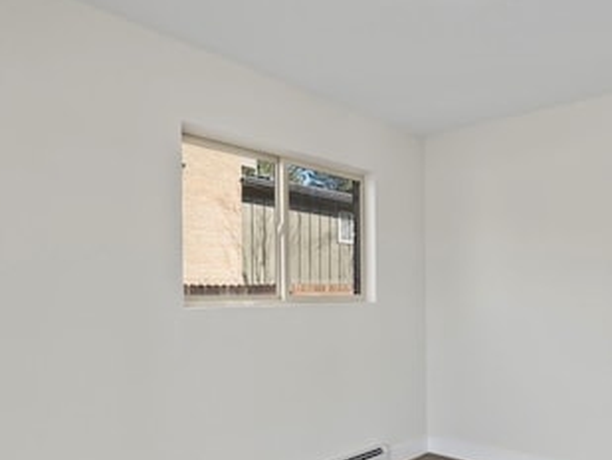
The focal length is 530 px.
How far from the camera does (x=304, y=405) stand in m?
3.05

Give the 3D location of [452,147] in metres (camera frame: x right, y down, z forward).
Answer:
(1.09, -0.59, 4.02)

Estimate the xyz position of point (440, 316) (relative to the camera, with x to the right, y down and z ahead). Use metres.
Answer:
(1.02, 0.66, 3.96)

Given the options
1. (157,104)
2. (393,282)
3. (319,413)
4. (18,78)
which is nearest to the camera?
(18,78)

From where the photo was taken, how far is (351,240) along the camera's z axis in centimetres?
366

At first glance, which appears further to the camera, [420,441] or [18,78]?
[420,441]

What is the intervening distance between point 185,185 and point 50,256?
80cm

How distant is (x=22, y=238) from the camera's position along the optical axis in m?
2.06

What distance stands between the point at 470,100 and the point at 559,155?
690mm

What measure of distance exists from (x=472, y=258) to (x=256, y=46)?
2122 mm

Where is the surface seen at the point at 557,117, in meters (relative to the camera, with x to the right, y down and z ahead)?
(1.62, -0.70, 3.50)

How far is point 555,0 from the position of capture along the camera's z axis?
2.27m

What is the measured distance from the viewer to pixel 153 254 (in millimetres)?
2440

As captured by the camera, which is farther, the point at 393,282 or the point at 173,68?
the point at 393,282

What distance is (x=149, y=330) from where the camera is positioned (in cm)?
240

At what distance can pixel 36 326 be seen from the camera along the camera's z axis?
206 centimetres

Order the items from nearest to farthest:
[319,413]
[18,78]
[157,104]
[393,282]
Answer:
1. [18,78]
2. [157,104]
3. [319,413]
4. [393,282]

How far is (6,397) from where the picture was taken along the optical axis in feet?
6.42

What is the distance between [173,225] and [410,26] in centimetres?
141

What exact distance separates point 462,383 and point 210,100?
2.61 m

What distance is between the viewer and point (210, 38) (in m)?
2.64

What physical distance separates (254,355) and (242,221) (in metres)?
0.74
